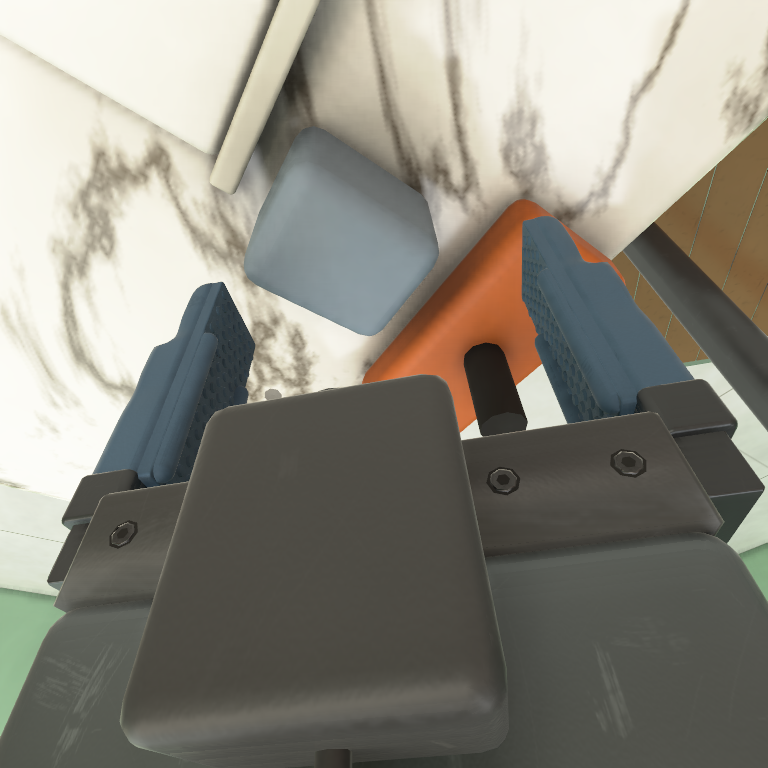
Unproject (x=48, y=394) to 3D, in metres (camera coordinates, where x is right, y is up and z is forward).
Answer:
(-0.195, -0.006, 0.270)

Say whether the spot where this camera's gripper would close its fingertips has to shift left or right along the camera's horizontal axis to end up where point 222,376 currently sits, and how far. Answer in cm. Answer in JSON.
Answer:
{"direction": "left", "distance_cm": 4.6}

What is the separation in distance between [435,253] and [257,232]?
2.45 inches

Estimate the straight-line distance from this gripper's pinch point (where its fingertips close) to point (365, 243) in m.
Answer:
0.016

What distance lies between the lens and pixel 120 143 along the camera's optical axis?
178 mm

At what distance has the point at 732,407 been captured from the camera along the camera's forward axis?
1463 millimetres

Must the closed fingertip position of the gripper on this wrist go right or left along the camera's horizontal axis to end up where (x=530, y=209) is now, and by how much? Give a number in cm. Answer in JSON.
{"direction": "right", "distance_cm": 6.1}

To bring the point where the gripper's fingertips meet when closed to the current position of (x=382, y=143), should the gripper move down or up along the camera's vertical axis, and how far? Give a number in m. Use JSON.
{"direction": "up", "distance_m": 0.062}

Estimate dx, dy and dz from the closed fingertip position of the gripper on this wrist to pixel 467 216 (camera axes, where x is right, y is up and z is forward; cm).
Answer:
(3.9, 4.2, 4.9)

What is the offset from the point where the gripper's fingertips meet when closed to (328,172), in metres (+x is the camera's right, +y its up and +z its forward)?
(-0.015, 0.035, -0.008)

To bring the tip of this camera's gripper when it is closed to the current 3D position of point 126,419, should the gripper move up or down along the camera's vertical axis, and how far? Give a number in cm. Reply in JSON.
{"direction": "down", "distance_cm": 4.0}

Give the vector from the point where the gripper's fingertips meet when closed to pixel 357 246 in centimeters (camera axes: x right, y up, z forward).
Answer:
(-0.6, 1.5, 0.3)

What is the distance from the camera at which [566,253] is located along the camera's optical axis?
0.123m

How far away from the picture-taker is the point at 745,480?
0.072m

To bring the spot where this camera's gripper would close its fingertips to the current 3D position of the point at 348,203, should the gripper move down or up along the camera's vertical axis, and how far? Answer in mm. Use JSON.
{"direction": "up", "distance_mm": 26}

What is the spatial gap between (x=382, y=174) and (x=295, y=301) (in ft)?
0.192

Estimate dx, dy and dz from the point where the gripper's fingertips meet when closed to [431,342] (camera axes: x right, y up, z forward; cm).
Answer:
(2.5, -1.2, 6.4)

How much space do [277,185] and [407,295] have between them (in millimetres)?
59

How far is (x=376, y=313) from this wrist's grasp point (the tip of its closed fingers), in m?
0.023

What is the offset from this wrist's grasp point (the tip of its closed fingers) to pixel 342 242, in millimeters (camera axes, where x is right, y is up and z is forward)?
(-11, 16, 2)
